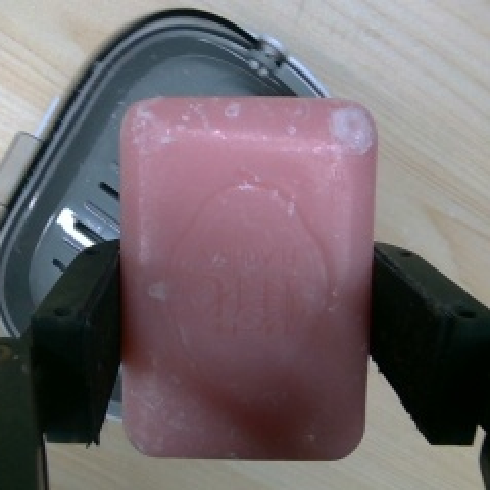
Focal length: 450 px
Tell me the width of the pink soap bar in the real world. Roughly is fine.
5 centimetres or so.

Let me know the depth of the pink soap bar. Roughly is fine.
Roughly 8 centimetres from the viewpoint.

I'm curious how long the pink soap bar is. Roughly is fine.
It's about 7 centimetres long.

